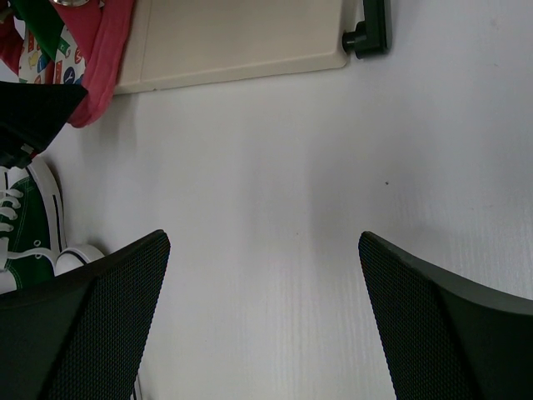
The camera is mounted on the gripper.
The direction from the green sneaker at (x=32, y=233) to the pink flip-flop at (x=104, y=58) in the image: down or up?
Up
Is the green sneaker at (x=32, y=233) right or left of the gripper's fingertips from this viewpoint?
Left
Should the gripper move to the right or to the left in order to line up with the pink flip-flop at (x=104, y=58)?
Left
